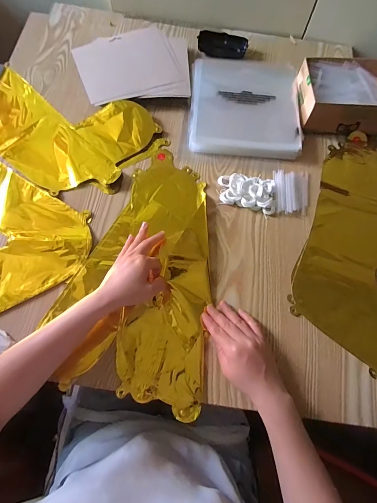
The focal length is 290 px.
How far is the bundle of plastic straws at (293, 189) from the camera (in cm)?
52.4
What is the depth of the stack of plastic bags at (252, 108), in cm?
58.3
